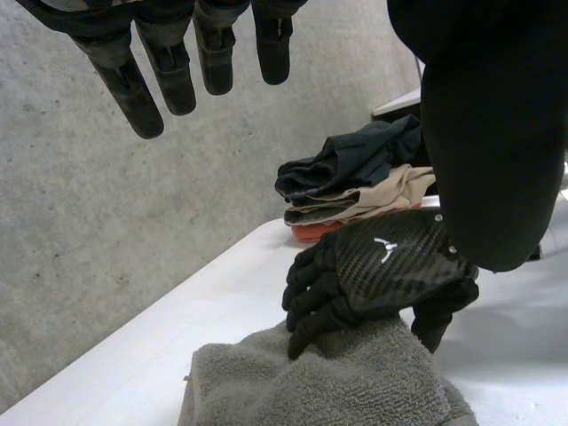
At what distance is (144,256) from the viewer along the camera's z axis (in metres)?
0.69

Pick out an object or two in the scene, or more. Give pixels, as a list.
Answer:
- towel (337, 382)

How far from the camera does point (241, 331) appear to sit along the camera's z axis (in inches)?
18.58

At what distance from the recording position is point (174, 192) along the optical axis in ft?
2.50

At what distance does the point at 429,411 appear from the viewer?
191 millimetres

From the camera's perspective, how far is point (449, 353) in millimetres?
319

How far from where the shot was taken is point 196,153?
0.82 m

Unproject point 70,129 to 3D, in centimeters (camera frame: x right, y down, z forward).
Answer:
(-37.5, -15.2, 60.4)

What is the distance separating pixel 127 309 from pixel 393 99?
1.84 meters

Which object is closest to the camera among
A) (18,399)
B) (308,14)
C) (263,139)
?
(18,399)

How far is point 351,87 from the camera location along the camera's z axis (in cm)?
155.6

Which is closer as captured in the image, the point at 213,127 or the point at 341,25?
the point at 213,127

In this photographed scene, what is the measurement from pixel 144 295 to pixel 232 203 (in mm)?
320

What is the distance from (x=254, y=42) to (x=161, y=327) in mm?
851

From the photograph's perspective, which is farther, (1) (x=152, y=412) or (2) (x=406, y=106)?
(2) (x=406, y=106)

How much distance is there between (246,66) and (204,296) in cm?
68.6

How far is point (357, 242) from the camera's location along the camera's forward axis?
26.4 centimetres

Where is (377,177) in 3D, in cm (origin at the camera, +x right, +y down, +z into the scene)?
(15.0, -6.3, 56.3)
